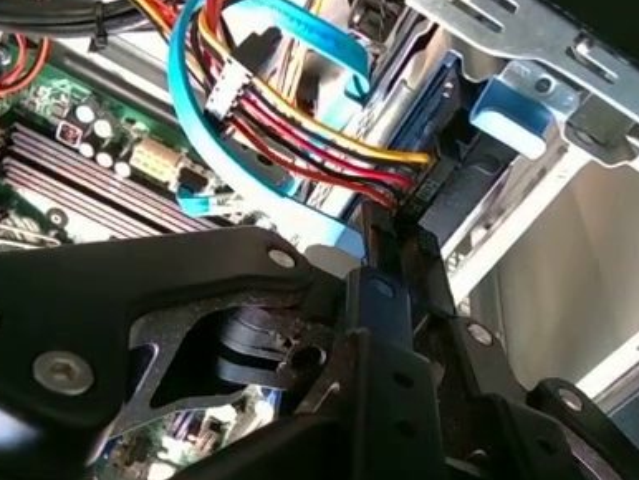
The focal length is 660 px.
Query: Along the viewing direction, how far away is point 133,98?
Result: Looks like 319mm.
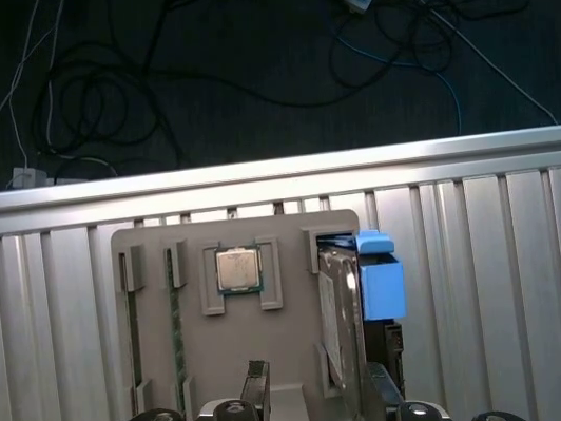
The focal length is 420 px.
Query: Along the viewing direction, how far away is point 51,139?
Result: Looks like 1185mm.
